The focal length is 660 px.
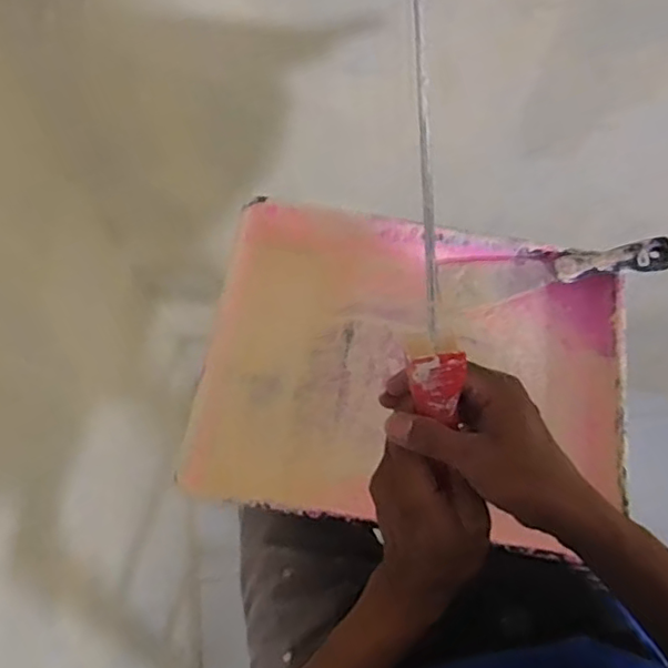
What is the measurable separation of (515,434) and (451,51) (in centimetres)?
82.3

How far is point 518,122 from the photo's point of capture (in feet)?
3.519

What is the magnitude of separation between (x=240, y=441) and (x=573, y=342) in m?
0.314

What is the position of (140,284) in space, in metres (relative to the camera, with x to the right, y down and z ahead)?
(-0.449, -0.114, 1.519)

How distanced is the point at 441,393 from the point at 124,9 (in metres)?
0.824

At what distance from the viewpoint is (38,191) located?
1.002m

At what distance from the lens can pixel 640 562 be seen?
0.367 metres

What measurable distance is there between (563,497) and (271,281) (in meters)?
0.351

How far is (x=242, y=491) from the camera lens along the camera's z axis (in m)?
0.568

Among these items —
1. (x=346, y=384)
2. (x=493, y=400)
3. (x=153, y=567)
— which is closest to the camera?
(x=493, y=400)

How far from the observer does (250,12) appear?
0.931 meters

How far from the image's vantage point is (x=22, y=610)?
3.203 ft

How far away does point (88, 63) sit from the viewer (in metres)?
1.008

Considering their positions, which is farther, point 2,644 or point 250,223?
point 2,644

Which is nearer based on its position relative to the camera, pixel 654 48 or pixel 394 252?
pixel 394 252

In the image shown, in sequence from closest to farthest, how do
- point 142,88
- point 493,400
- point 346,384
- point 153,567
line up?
point 493,400
point 346,384
point 142,88
point 153,567

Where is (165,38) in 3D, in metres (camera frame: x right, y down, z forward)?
(-0.252, -0.444, 0.983)

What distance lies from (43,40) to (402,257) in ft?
2.264

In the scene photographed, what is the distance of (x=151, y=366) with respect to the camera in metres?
1.557

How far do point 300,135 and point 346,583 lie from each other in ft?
2.530

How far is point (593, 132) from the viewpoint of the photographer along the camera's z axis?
1.093 meters

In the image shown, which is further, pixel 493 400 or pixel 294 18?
pixel 294 18

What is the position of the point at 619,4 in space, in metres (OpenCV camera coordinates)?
(0.397, -0.458, 0.915)
